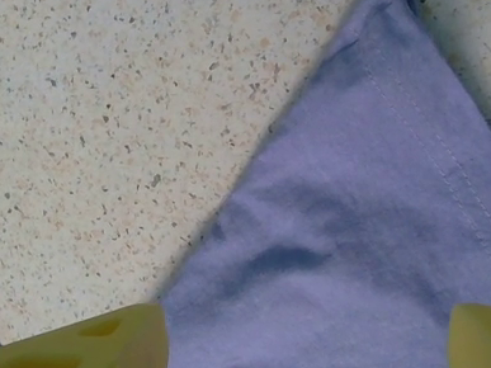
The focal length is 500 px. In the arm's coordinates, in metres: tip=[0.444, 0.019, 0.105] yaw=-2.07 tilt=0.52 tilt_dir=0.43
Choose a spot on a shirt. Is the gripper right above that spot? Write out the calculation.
Shirt: pixel (386, 216)
Spot straight below the gripper: (413, 202)
Error right in the picture ≈ -0.009 m
Error up in the picture ≈ -0.006 m
Picture right, in the arm's axes = (cos(yaw), sin(yaw)) = (cos(-2.07), sin(-2.07)) = (-0.479, -0.878)
Picture up, in the arm's axes = (-sin(yaw), cos(yaw)) = (0.878, -0.479)
Move = error right × picture right + error up × picture up = -0.009 × (-0.479, -0.878) + (-0.006) × (0.878, -0.479) = (-0.001, 0.011) m
New position = tip + move = (0.444, 0.019) + (-0.001, 0.011) = (0.443, 0.030) m
Distance to move = √((-0.001)² + 0.011²) = 0.011 m
Lined up (within 0.02 m)? 0.011 < 0.02, so yes
